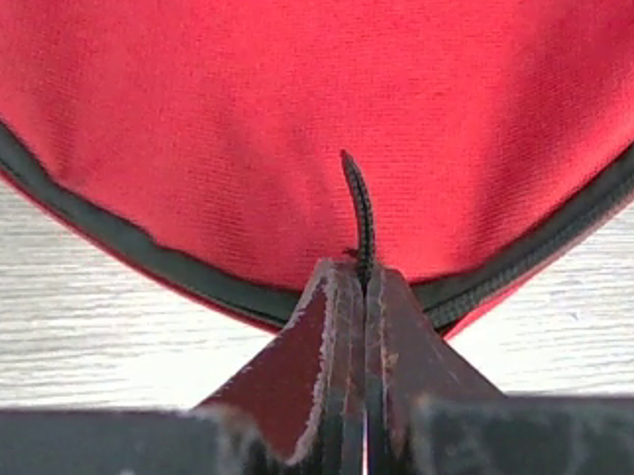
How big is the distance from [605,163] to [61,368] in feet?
0.605

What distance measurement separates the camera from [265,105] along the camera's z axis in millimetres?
169

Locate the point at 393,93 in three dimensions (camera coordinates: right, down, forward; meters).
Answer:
(0.017, -0.032, 0.170)

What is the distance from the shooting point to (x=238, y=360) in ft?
0.885

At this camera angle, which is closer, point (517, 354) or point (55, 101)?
point (55, 101)

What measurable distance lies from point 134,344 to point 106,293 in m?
0.019

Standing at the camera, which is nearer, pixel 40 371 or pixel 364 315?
pixel 364 315

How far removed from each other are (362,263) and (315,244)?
0.084 feet

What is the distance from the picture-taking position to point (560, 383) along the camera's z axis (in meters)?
0.301

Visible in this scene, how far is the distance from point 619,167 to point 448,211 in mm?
36

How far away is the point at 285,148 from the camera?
0.169 m

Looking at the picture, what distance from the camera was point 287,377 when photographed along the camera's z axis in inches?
3.61

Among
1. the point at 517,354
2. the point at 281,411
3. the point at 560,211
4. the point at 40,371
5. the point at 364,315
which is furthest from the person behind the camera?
the point at 517,354

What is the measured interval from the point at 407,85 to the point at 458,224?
0.110 feet

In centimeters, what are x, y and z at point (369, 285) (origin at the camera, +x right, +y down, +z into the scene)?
(0.9, 0.8, 13.4)

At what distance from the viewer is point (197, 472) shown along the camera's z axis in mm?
35

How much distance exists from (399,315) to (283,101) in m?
0.071

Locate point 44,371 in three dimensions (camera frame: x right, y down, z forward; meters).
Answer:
(-0.087, 0.043, 0.256)

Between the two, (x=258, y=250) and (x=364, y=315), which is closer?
(x=364, y=315)

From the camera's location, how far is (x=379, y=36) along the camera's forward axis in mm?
171

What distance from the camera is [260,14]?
0.169 m

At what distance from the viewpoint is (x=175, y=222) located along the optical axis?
0.537 ft

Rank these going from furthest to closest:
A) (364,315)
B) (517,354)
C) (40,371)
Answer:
(517,354), (40,371), (364,315)
